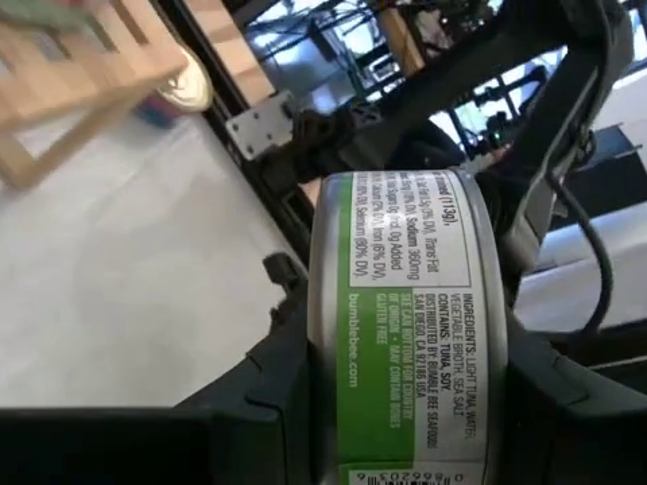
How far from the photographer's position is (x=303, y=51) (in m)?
2.435

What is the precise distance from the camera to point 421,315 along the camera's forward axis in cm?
7.5

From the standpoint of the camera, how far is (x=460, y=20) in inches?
77.04

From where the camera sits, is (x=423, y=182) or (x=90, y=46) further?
(x=90, y=46)

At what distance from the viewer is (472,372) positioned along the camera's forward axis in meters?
0.073

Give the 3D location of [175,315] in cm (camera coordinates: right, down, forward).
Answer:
(-12.7, 6.4, 38.3)

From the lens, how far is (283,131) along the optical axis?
0.586 metres

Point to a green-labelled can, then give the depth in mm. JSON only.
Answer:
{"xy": [402, 336], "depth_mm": 75}

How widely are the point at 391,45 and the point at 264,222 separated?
130.0cm

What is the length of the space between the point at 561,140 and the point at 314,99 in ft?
7.025

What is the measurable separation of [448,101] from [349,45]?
95.49 inches

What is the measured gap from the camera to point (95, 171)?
1.210 ft

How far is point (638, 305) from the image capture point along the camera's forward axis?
2248 millimetres

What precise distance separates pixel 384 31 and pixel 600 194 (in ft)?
10.789

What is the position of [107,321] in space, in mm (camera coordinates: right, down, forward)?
(-162, 59, 333)

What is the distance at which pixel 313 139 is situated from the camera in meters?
0.486

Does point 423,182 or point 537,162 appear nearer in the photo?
point 423,182

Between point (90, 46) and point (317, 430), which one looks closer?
point (317, 430)
